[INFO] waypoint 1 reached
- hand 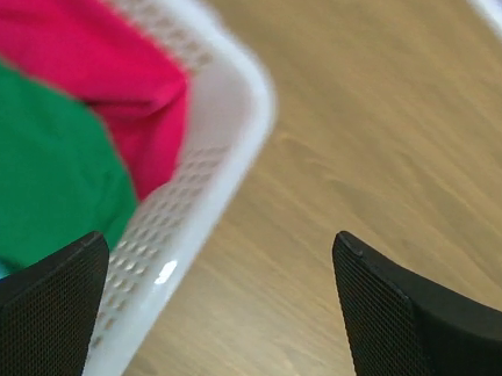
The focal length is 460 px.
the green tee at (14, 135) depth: 0.226 meters.
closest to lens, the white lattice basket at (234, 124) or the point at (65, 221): The point at (65, 221).
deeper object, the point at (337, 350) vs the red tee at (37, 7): The point at (337, 350).
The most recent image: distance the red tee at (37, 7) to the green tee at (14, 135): 0.082 meters.
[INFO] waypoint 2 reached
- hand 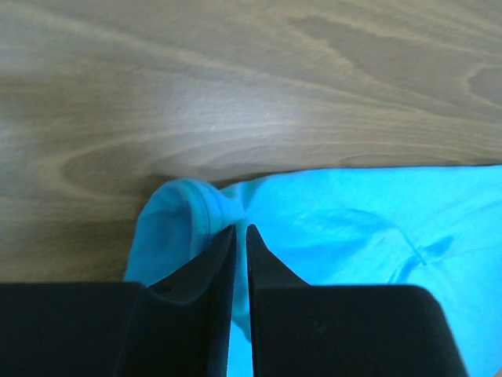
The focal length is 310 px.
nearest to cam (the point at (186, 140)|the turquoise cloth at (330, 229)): The point at (186, 140).
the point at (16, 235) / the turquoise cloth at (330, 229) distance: 0.164 meters.
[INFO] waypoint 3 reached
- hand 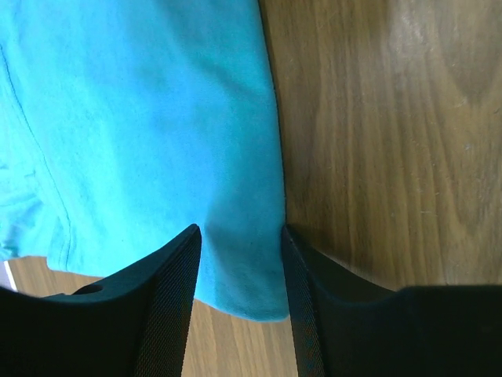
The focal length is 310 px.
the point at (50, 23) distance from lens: 0.189 meters.
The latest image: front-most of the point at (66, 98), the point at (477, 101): The point at (477, 101).
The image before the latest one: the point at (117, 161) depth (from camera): 0.128 meters.
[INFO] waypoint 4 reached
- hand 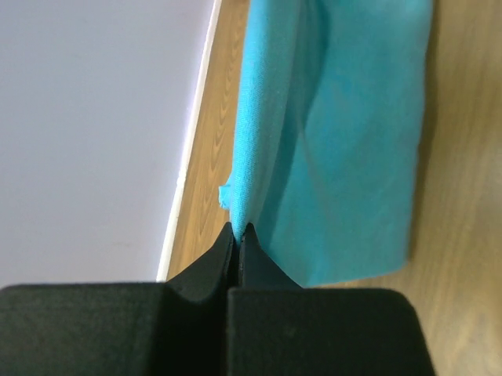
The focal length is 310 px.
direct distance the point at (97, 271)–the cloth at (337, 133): 0.400 meters.
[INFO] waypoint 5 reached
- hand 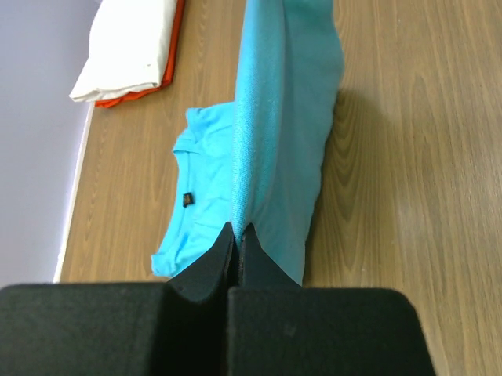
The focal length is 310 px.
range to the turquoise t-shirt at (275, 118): 0.145 meters.
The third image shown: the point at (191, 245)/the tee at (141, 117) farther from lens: The tee at (141, 117).
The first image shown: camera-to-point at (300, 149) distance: 0.401 meters.
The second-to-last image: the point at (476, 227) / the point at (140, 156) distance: 0.413 meters.
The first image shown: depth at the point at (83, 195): 0.240 meters.
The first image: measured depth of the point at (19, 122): 0.229 meters.
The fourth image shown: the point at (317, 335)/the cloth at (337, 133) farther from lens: The cloth at (337, 133).
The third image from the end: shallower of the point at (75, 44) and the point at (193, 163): The point at (193, 163).
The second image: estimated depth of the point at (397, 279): 0.252 meters.
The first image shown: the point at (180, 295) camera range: 0.336 meters.
